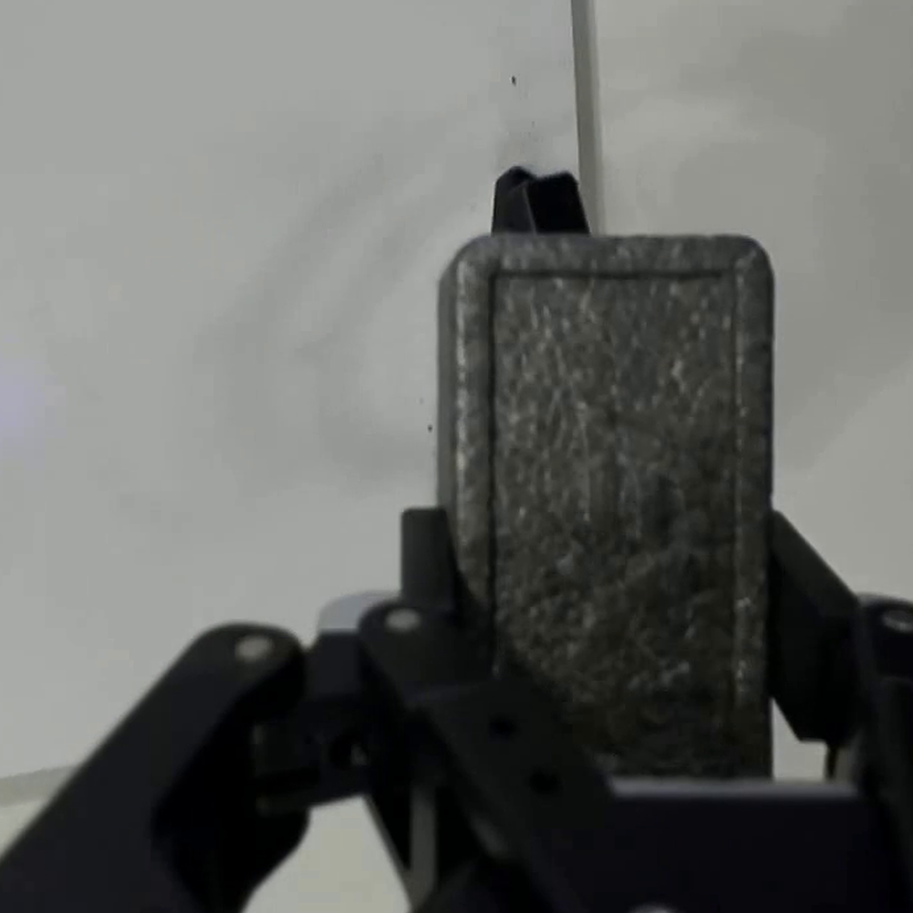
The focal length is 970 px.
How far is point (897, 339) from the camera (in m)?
0.662
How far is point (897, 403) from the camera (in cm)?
65.3
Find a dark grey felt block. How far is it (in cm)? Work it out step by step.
Location: (614, 420)
Edge pixels: (443, 504), (769, 506)
Apparent size = sqrt((769 - 443)**2 + (506 - 504)**2) = 326 px
Actual size ~ 4.9 cm
Distance from the camera = focal length * actual size / apparent size = 970 * 4.9 / 326 = 14.6 cm
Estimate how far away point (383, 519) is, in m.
0.330
